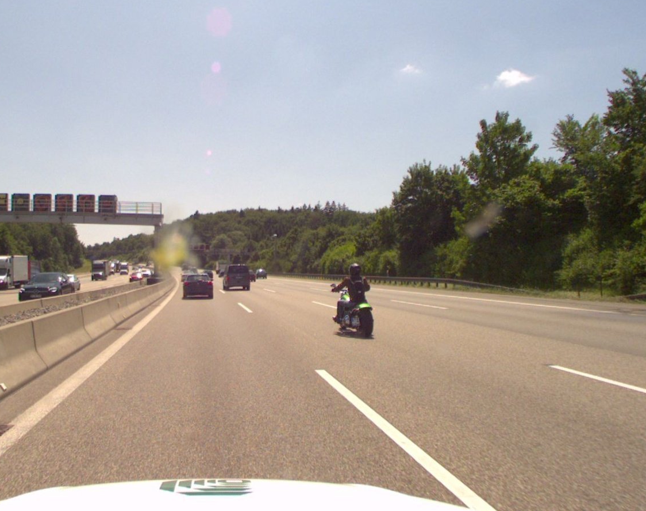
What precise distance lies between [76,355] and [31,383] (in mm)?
2617

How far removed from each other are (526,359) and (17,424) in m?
7.81

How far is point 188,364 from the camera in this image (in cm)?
874

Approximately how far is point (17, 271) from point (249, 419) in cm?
5269

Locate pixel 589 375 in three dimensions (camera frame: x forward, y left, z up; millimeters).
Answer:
(8574, -3464, -1620)

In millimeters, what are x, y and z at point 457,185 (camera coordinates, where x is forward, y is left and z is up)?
(62404, -12937, 7147)

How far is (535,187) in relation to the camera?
146 feet

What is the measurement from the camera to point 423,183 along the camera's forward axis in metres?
61.8

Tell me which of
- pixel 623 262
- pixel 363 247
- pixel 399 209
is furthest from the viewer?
pixel 363 247

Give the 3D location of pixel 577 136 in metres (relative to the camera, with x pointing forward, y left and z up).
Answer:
(47.18, -18.07, 8.67)

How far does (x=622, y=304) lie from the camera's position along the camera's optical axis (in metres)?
23.5

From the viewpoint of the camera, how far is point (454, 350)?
1079cm

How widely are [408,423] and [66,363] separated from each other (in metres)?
5.97

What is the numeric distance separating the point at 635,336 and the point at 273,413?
994cm

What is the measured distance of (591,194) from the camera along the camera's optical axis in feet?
145

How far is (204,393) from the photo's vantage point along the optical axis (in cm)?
678

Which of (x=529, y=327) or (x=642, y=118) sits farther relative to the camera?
(x=642, y=118)

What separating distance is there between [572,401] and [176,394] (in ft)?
14.6

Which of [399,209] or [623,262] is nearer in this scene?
[623,262]

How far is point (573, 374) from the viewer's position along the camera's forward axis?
28.1 feet

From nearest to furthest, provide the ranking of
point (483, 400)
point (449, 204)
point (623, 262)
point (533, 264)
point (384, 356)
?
point (483, 400)
point (384, 356)
point (623, 262)
point (533, 264)
point (449, 204)

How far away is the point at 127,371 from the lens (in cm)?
805

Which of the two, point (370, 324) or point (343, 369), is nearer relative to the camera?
point (343, 369)
